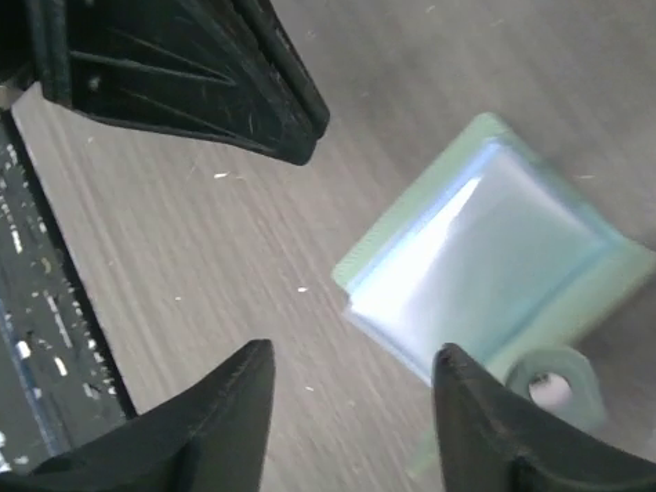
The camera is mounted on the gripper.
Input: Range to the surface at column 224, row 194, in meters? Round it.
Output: 0.32 m
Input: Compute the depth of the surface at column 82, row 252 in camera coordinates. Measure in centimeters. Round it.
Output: 37 cm
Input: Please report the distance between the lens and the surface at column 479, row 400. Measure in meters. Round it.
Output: 0.10 m
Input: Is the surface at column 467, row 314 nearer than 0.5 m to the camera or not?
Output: Yes
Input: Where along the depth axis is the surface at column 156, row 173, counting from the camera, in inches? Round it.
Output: 14 in
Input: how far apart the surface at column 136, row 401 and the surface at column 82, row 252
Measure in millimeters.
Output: 96 mm
